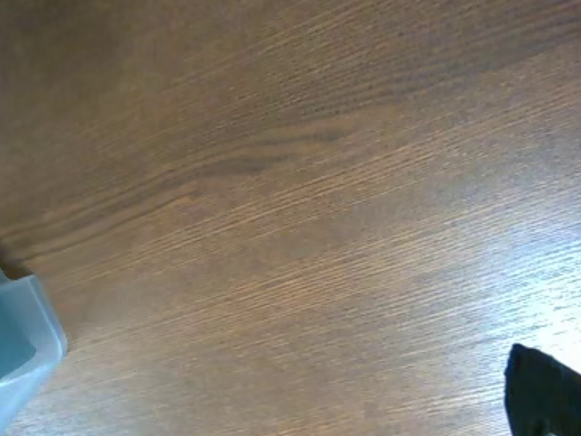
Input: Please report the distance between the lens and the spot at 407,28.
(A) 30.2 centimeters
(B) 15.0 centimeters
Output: (A) 30.2 centimeters
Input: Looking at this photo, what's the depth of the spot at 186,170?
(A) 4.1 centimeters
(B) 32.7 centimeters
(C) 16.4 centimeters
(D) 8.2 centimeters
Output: (B) 32.7 centimeters
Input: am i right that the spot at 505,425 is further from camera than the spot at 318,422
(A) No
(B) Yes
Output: (A) No
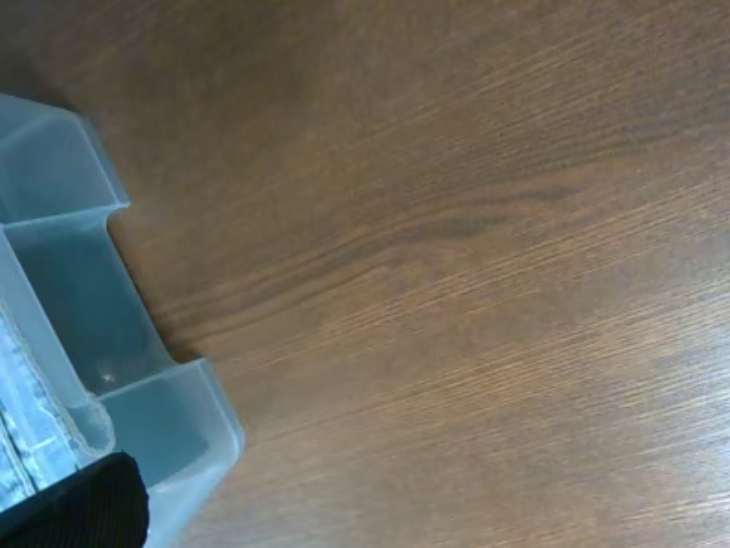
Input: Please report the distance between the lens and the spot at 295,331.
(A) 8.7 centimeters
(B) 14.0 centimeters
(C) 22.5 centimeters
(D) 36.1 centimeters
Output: (D) 36.1 centimeters
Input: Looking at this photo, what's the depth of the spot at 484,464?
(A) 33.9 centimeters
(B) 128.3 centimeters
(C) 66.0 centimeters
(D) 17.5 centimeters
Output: (A) 33.9 centimeters
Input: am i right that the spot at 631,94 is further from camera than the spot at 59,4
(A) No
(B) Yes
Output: (A) No
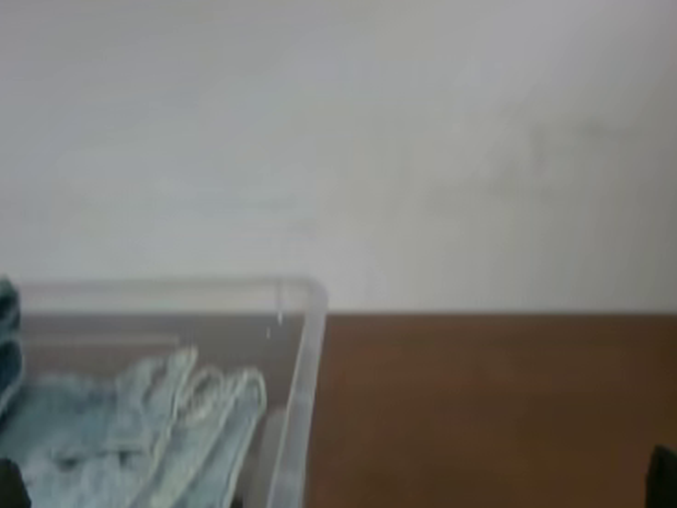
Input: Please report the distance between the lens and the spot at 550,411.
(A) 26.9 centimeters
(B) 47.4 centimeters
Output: (B) 47.4 centimeters
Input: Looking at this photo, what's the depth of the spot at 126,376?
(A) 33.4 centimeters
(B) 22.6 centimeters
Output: (A) 33.4 centimeters
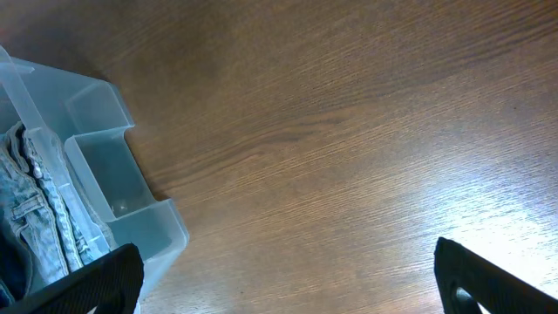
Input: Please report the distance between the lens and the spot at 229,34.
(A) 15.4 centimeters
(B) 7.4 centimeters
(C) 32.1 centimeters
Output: (C) 32.1 centimeters
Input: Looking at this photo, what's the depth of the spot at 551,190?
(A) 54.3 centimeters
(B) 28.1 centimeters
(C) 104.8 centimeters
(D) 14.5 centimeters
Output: (B) 28.1 centimeters
